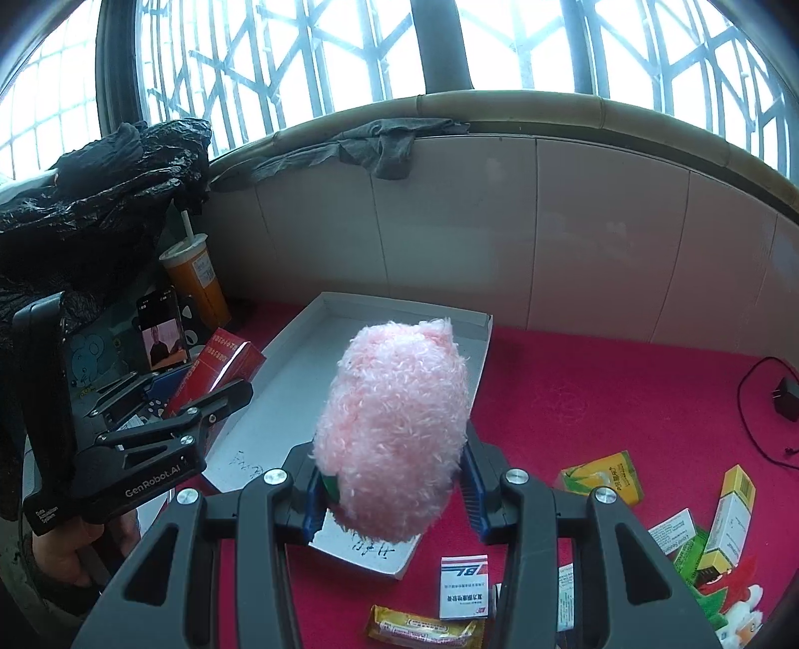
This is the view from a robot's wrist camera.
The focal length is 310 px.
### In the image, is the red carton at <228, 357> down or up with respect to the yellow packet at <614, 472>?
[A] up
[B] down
[A]

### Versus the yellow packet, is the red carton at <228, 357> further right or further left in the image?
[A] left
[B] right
[A]

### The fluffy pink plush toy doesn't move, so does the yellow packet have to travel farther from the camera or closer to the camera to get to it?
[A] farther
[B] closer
[B]

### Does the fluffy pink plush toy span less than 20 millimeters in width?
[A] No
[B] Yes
[A]

